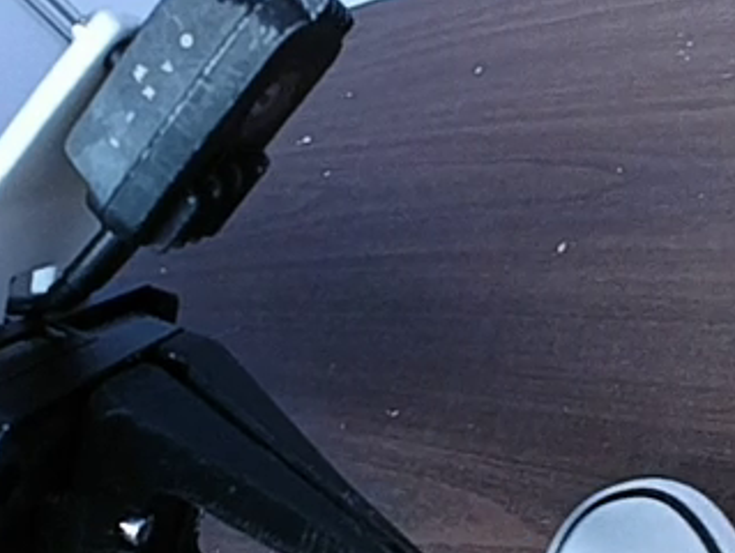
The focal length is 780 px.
**I'm trying to tell which is farther from the camera, pixel 418,501 or pixel 72,125.**
Pixel 418,501

**Estimate depth: pixel 710,319. In meters, please.**
Approx. 0.304 m

**Which is at less depth: pixel 240,471 or pixel 307,173?**
Pixel 240,471

**Is it more than 0.14 m from the camera to pixel 632,457?**
Yep

**What is the depth value of pixel 535,478? In meters, please.**
Approx. 0.304 m

